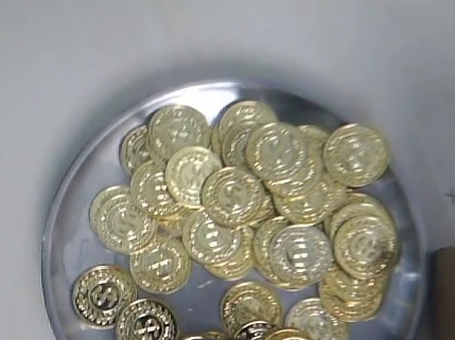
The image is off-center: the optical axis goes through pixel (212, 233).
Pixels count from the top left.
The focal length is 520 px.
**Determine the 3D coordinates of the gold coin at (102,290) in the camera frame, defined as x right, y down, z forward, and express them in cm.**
(-5.9, 3.1, 28.2)

